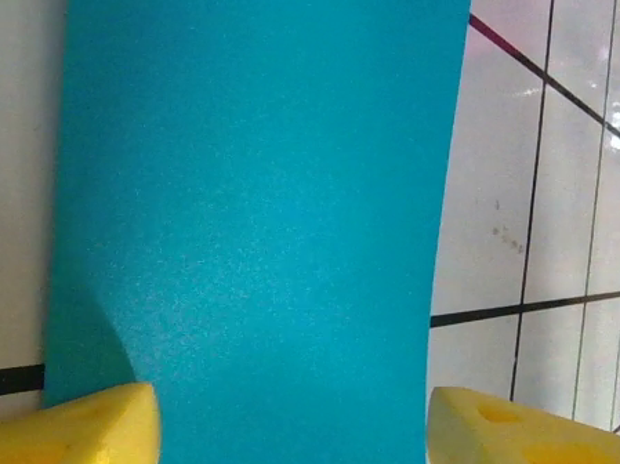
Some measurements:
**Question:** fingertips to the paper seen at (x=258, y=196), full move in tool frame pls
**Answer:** 6mm to the left; 27mm up; 31mm forward.

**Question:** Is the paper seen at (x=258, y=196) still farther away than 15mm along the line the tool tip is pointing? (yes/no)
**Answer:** Yes.

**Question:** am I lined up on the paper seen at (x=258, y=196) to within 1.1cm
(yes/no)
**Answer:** No.

